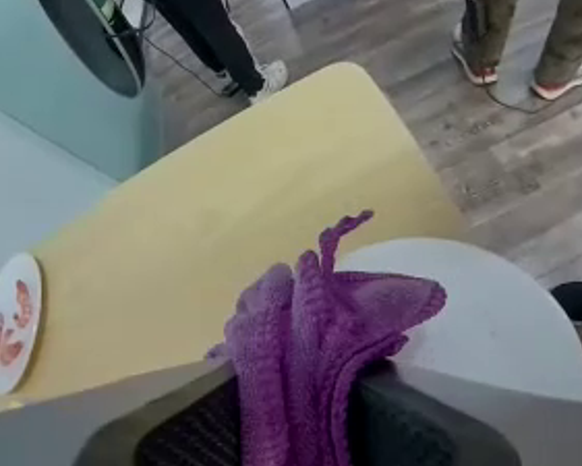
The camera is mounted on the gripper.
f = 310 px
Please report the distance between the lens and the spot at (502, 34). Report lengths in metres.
0.766
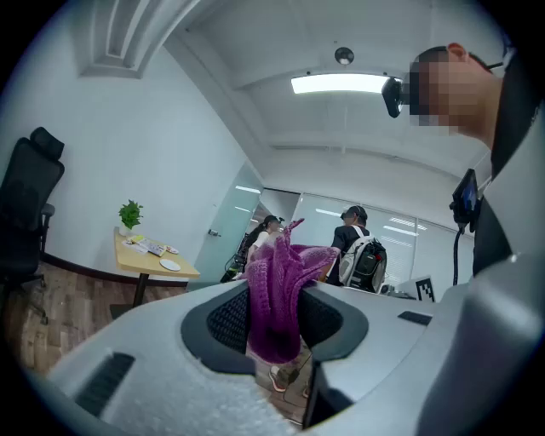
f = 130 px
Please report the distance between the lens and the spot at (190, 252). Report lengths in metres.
1.661
